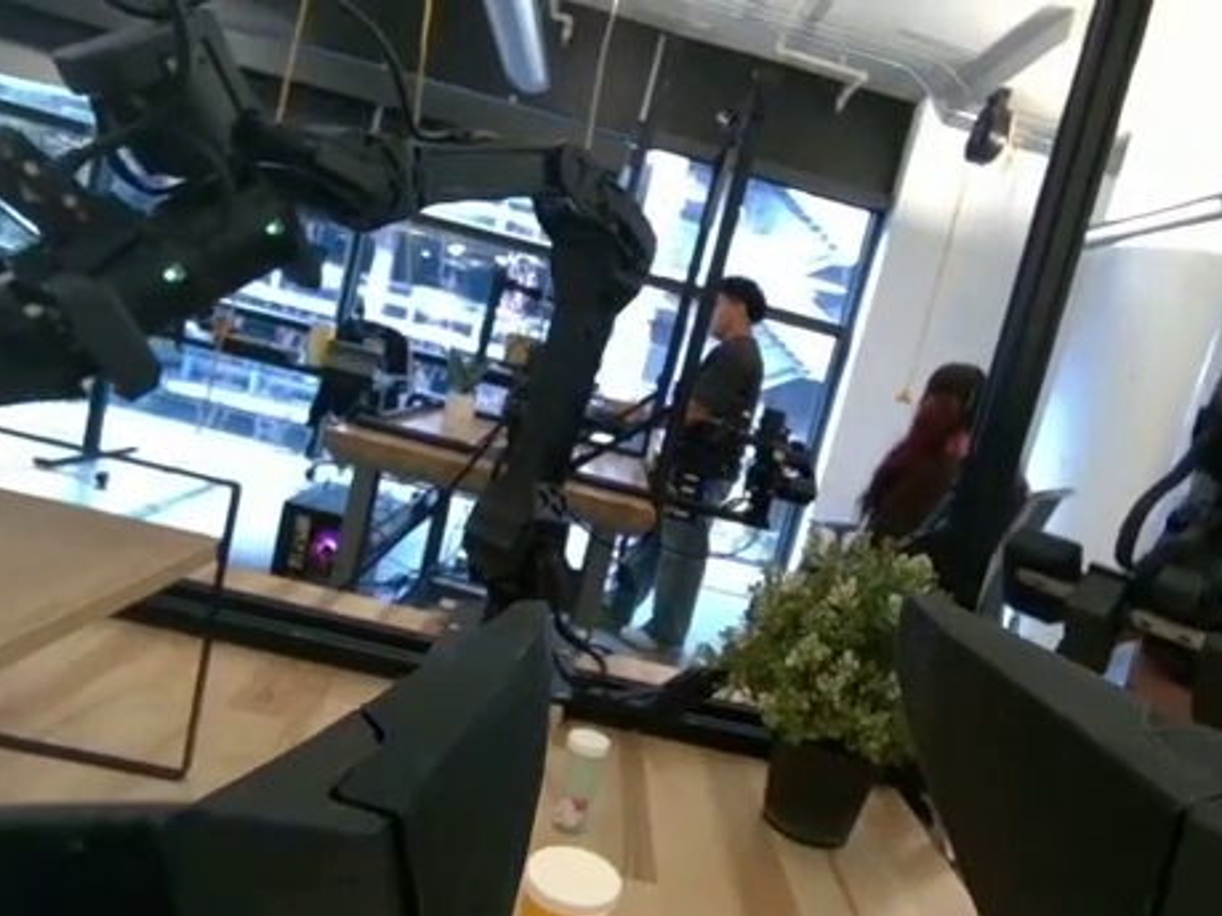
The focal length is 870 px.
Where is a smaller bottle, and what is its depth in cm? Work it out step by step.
Position in the image: (587, 744)
Opposite edges: (571, 831), (591, 731)
Size in the image = √((591 − 571)² + (831 − 731)²) = 102 px
Real size ≈ 6.8 cm
Distance from the camera = focal length × real size / size in the image = 870 × 6.8 / 102 = 58.0 cm
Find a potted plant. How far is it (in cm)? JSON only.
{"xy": [810, 653], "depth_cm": 55.7}
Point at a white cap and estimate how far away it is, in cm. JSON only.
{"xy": [573, 882], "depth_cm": 38.9}
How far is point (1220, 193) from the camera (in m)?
3.446
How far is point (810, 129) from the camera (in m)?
4.055
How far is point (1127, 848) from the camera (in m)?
0.064
